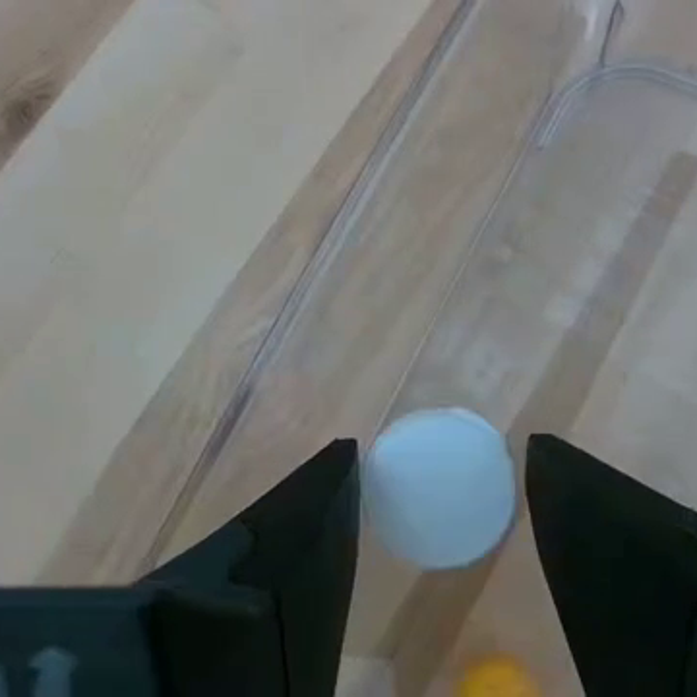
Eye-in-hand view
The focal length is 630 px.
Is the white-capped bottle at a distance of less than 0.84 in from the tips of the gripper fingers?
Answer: yes
